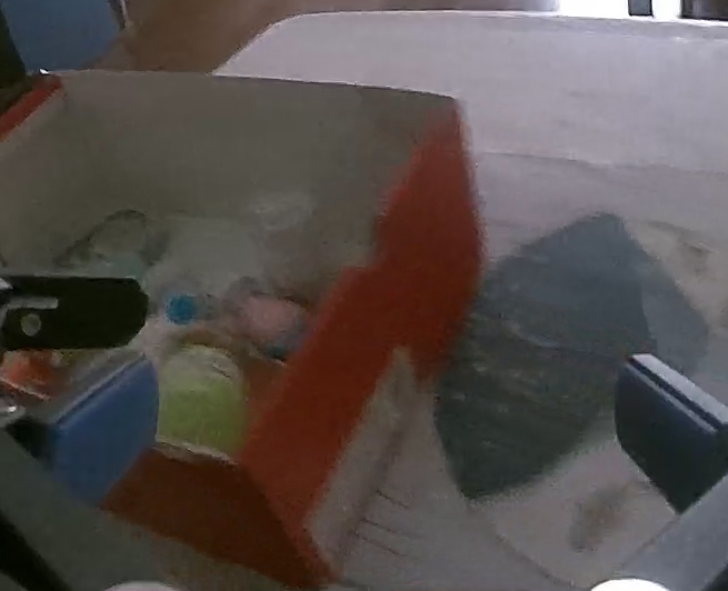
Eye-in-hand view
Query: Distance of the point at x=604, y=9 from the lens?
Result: 2114 mm
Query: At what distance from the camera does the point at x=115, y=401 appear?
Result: 116 mm
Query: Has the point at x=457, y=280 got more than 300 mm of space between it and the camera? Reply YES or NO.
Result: YES
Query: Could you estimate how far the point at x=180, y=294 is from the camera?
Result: 460 mm
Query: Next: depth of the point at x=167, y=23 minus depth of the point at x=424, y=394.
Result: 2152 mm
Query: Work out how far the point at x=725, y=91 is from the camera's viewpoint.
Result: 508 mm
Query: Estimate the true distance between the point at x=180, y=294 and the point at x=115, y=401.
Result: 351 mm
